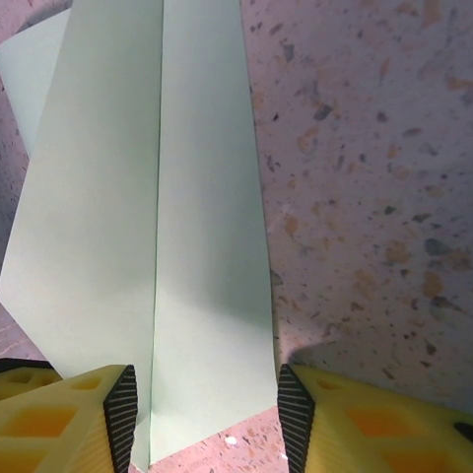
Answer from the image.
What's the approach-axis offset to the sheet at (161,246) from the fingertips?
3.2 cm ahead.
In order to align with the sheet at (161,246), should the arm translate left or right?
Left, I think.
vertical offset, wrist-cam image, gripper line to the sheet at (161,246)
2.1 cm up relative to the gripper axis.
